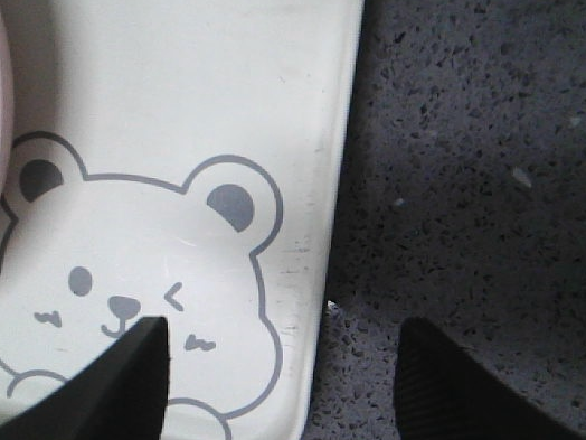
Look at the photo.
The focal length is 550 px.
Give me the depth of the surface at <548, 193>. -> 16.9 centimetres
What's the camera depth reading for the surface at <440, 236>? -> 17.6 centimetres
How much extra depth does the surface at <10, 315> have over the surface at <469, 128>? -> 3.7 centimetres
I'd like the distance from the camera to the surface at <506, 268>. -> 17.4 centimetres
At what distance from the camera does the surface at <309, 205> appear? -> 17.8 centimetres
what is distance between the surface at <309, 205> and the surface at <10, 315> -> 12.1 centimetres
How far does the camera sit from the surface at <584, 377>? -> 17.6 centimetres
